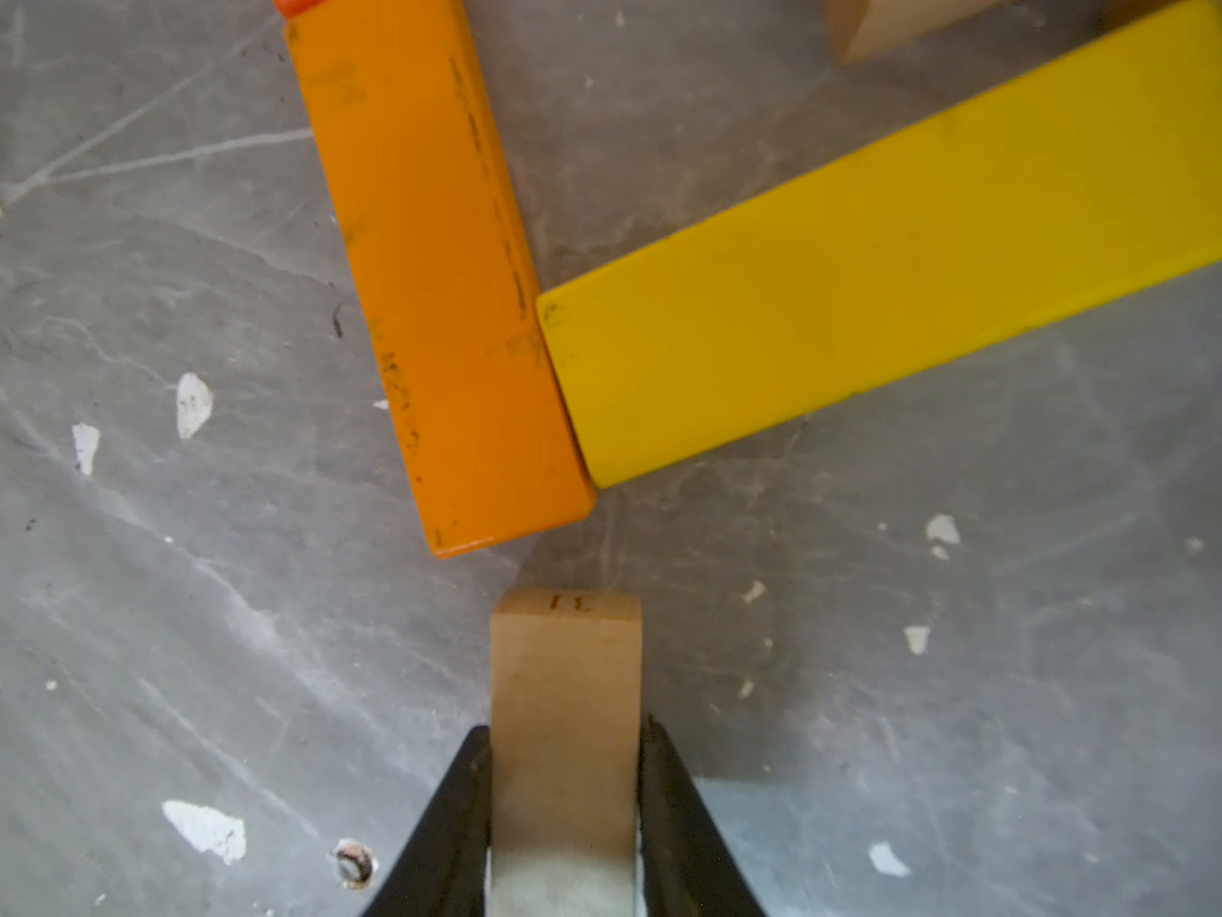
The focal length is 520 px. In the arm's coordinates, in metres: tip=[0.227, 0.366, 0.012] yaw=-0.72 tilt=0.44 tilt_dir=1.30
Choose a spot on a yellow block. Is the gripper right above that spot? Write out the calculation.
Yellow block: at (1093, 179)
Spot straight below the gripper: (559, 756)
Offset right in the image: about 0.072 m
Offset up in the image: about 0.087 m
Image right, in the arm's axes = (cos(yaw), sin(yaw)) = (cos(-0.72), sin(-0.72)) = (0.752, -0.659)
Image up, in the arm's axes = (-sin(yaw), cos(yaw)) = (0.659, 0.752)
Move = offset right * image right + offset up * image up = 0.072 * (0.752, -0.659) + 0.087 * (0.659, 0.752) = (0.111, 0.018) m
Target = tip + move = (0.227, 0.366) + (0.111, 0.018) = (0.338, 0.384) m
Distance to move = sqrt(0.111^2 + 0.018^2) = 0.112 m
Lined up (within 0.02 m)? 0.112 >= 0.02, so no
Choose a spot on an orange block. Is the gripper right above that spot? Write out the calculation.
Orange block: at (385, 62)
Spot straight below the gripper: (559, 756)
Offset right in the image: about -0.027 m
Offset up in the image: about 0.111 m
Image right, in the arm's axes = (cos(yaw), sin(yaw)) = (cos(-0.72), sin(-0.72)) = (0.752, -0.659)
Image up, in the arm's axes = (-sin(yaw), cos(yaw)) = (0.659, 0.752)
Move = offset right * image right + offset up * image up = -0.027 * (0.752, -0.659) + 0.111 * (0.659, 0.752) = (0.053, 0.101) m
Target = tip + move = (0.227, 0.366) + (0.053, 0.101) = (0.280, 0.467) m
Distance to move = sqrt(0.053^2 + 0.101^2) = 0.114 m
Lined up (within 0.02 m)? 0.114 >= 0.02, so no
